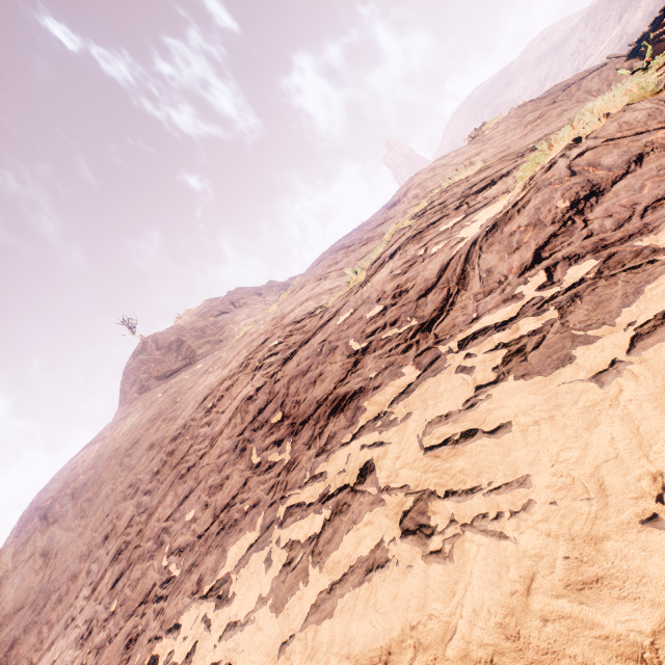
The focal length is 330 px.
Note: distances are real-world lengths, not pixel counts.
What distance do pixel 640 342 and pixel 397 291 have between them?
4.46m

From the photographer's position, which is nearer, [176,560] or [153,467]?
[176,560]

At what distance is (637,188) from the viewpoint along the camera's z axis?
11.0 feet

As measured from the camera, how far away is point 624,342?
85.8 inches

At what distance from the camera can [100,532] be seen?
12.1 m

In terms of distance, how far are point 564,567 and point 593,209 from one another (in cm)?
361

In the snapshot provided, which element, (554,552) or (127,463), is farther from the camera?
(127,463)

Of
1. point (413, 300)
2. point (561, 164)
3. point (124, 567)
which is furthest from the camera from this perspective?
point (124, 567)

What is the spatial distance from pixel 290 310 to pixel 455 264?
781 cm

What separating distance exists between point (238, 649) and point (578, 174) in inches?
239

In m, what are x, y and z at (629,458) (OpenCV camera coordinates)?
(1.41, 0.60, 1.58)

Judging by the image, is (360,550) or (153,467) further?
(153,467)

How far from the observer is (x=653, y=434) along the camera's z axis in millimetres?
1579

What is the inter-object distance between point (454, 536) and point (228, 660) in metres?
2.67

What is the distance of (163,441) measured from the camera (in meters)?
12.5

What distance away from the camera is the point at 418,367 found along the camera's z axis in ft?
13.6

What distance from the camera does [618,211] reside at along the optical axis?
11.0ft

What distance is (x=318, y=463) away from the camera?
175 inches

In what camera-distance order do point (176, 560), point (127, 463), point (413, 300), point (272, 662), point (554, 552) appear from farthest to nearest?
point (127, 463)
point (176, 560)
point (413, 300)
point (272, 662)
point (554, 552)

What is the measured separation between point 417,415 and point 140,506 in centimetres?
1084

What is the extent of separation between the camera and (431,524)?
2.21 m

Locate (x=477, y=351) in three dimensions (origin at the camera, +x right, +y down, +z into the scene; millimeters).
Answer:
(1483, 197, 3402)

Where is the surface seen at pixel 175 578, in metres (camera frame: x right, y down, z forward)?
(-2.79, 4.35, 5.88)
